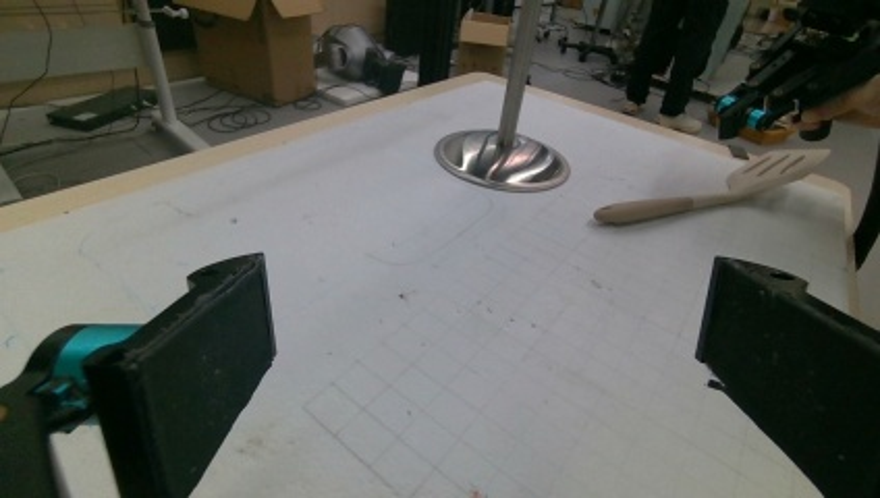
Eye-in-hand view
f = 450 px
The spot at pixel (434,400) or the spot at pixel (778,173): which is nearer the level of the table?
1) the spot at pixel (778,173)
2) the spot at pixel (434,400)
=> 2
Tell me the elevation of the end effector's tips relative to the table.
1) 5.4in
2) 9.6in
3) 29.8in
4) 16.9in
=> 1
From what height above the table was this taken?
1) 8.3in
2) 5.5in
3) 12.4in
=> 1
